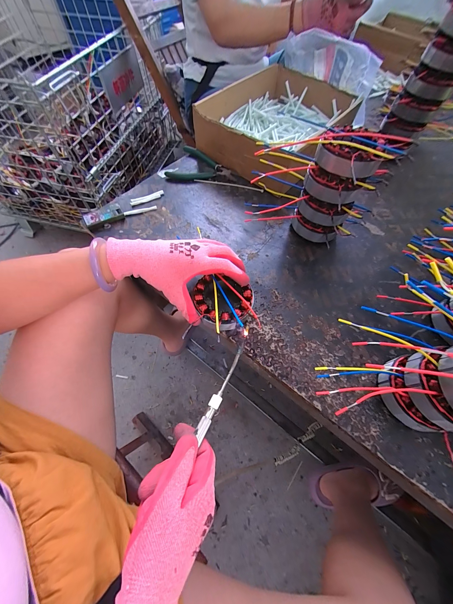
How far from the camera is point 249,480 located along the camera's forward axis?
0.708 metres

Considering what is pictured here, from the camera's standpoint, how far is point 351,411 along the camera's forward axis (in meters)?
0.299

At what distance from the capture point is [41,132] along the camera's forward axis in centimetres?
92.9

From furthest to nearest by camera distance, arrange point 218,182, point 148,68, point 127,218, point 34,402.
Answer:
1. point 148,68
2. point 218,182
3. point 127,218
4. point 34,402

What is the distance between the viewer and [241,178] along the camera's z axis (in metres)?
0.500

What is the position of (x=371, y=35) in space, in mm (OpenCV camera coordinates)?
(467, -858, 754)

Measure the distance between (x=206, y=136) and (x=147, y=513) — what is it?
600 mm

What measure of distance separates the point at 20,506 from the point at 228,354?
0.680 m

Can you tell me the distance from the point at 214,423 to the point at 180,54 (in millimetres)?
1470

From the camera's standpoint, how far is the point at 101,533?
252 millimetres

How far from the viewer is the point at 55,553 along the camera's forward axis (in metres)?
0.229

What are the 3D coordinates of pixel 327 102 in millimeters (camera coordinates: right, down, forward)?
(249, -490, 573)

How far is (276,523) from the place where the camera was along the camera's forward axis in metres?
0.663

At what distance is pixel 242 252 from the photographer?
1.358 feet

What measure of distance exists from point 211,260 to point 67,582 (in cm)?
35.2

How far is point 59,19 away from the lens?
105.6 centimetres

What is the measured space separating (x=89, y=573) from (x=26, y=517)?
8.6 cm

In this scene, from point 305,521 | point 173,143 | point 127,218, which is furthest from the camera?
point 173,143

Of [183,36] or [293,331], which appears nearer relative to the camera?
[293,331]

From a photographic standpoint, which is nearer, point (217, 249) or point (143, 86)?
point (217, 249)

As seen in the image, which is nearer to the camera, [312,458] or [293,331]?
[293,331]

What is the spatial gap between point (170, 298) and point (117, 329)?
0.775 feet

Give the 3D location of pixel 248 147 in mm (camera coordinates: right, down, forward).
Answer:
(42, -296, 448)
